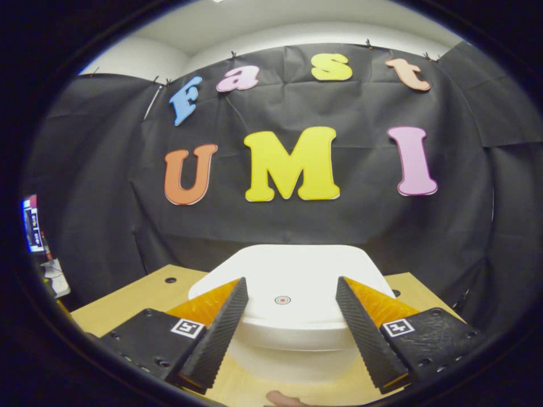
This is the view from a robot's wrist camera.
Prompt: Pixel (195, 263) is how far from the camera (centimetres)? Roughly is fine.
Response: That's 76cm.

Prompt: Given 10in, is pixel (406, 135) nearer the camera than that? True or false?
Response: False

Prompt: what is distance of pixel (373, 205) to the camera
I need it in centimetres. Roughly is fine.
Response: Depth: 55cm.

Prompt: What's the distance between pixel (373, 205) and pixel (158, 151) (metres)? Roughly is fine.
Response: 1.03m

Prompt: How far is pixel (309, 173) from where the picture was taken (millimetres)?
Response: The camera is 615mm from pixel (309, 173).

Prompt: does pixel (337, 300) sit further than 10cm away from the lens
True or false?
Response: True

